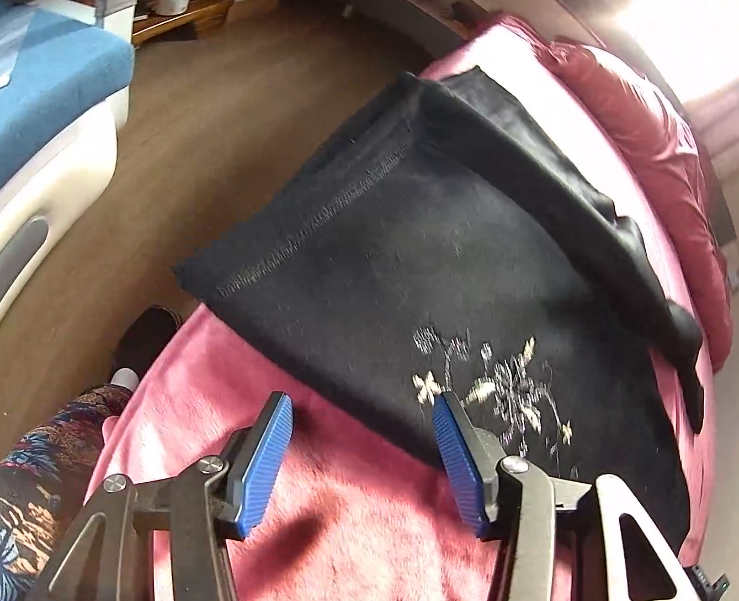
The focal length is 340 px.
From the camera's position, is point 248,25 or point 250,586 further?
point 248,25

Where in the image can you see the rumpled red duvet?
(647, 143)

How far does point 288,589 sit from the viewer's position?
9.5cm

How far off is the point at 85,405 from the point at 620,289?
0.503 meters

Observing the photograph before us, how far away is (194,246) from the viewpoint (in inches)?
22.69

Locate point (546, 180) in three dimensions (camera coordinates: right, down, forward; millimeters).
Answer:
(134, -91, 223)

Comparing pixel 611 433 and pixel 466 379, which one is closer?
pixel 466 379

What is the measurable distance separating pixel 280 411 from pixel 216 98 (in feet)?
2.949

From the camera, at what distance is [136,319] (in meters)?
0.479

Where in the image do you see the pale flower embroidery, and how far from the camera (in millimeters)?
(498, 391), 162 millimeters

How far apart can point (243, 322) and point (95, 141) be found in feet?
1.521

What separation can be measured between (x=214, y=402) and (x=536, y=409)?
166 mm

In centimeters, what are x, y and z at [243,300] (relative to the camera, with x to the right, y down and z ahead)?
(-5.0, 0.0, 13.0)

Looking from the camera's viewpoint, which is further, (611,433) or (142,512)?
(611,433)

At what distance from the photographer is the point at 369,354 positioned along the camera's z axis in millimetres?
140

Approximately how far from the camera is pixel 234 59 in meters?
0.782

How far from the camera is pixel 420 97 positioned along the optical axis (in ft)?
0.725

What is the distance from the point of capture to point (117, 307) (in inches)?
18.60

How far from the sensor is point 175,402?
11.7cm
